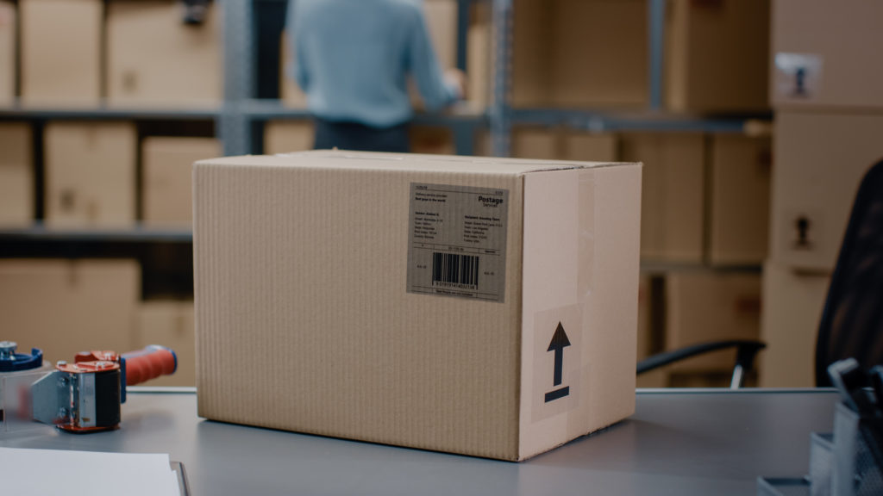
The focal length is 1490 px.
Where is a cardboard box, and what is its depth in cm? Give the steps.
Position in the image: (409, 313)
Endpoints: (197, 285), (635, 310)
Apparent size = √((635 - 197)² + (310 - 285)²) = 439 px
True size ≈ 40.3 cm
Distance from the camera = focal length × true size / apparent size = 1490 × 40.3 / 439 = 136.8 cm
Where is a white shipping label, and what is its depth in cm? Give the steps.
Position in the image: (457, 241)
Endpoints: (448, 184), (466, 297)
Apparent size = √((466 - 448)² + (297 - 184)²) = 114 px
True size ≈ 10.2 cm
Distance from the camera = focal length × true size / apparent size = 1490 × 10.2 / 114 = 133.3 cm
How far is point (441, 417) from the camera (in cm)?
135.4
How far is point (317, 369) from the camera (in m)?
1.399
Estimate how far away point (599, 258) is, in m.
1.393
